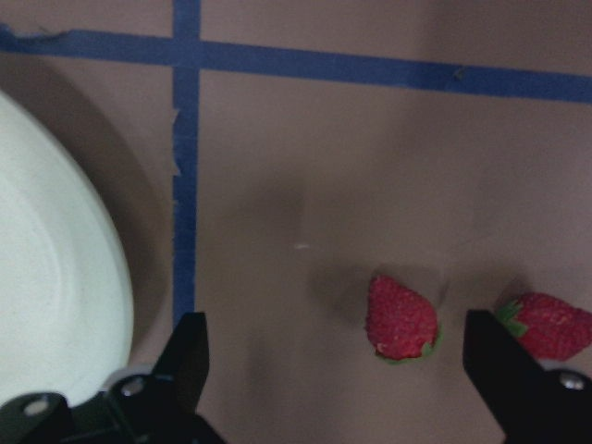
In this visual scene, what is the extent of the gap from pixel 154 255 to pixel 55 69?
80 millimetres

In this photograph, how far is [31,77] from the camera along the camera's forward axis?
0.15 m

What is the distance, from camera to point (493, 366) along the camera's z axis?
4.79 inches

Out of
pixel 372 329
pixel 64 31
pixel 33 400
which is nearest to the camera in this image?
pixel 33 400

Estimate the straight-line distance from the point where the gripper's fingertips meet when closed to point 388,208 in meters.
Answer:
0.05

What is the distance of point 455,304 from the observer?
19.7 cm

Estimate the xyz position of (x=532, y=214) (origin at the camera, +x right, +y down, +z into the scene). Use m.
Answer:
(0.095, -0.003, 0.180)

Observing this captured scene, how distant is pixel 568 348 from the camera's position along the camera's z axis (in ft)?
0.57

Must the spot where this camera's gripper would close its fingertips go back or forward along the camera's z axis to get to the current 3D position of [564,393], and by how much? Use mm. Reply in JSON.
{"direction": "back", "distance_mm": 64}

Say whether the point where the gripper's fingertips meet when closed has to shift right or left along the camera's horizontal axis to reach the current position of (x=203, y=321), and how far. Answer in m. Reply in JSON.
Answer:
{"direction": "left", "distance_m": 0.043}

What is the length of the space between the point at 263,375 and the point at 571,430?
0.502 ft

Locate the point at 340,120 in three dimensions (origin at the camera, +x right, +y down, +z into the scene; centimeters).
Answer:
(1.4, -3.8, 16.4)

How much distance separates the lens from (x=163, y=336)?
0.20 meters

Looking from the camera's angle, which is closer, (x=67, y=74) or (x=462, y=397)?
(x=67, y=74)

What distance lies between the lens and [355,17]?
0.490ft

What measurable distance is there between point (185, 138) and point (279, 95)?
4.0 cm

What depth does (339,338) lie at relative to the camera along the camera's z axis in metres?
0.20

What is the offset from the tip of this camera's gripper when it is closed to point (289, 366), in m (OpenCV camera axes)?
(-0.018, 0.032, 0.051)

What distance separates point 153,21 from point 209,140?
4.4 centimetres

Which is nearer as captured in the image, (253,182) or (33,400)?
(33,400)

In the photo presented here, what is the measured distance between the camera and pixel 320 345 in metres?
0.20

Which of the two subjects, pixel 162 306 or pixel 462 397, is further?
pixel 462 397

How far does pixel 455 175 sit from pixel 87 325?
0.17 metres

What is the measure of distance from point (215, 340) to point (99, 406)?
4.24 inches

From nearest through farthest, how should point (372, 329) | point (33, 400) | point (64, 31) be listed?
point (33, 400)
point (64, 31)
point (372, 329)

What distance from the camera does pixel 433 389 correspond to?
0.22 metres

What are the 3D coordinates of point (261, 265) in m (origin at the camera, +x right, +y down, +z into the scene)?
(-0.018, 0.020, 0.188)
